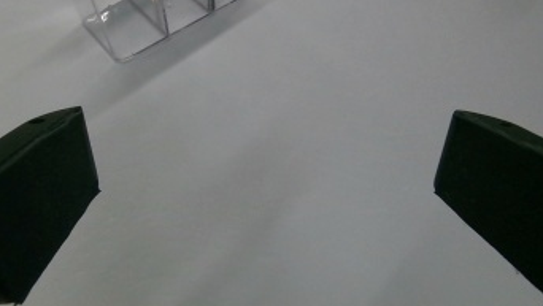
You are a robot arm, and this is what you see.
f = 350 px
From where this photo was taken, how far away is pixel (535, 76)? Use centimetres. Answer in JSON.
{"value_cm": 28.3}
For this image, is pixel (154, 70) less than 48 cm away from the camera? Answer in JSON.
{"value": true}
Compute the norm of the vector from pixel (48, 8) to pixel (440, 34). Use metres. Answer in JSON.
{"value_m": 0.319}
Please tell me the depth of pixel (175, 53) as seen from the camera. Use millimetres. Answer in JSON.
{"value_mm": 252}
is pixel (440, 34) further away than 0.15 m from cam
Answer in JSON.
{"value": true}
